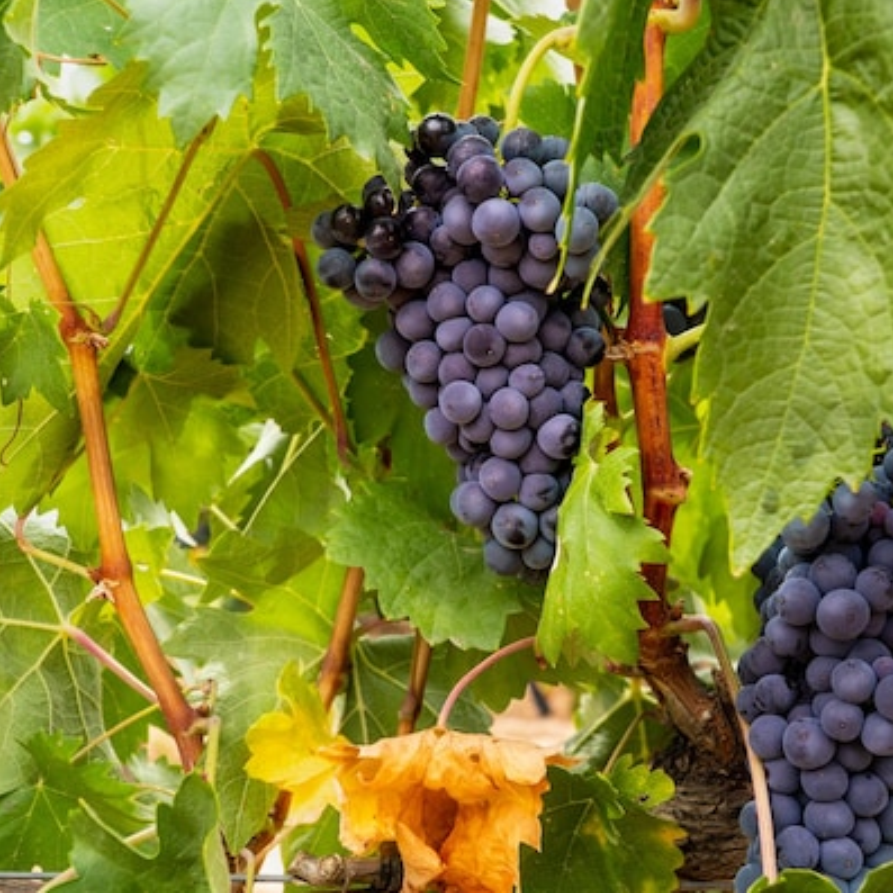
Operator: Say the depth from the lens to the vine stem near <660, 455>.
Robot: Roughly 91.7 cm.
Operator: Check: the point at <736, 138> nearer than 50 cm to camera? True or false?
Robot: False.
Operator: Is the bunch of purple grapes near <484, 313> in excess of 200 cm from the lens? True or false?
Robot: False.
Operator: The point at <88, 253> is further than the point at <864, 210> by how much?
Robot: Roughly 28.2 cm.
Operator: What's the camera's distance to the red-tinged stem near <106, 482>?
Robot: Roughly 99.2 cm.
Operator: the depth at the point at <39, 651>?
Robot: Roughly 105.4 cm.
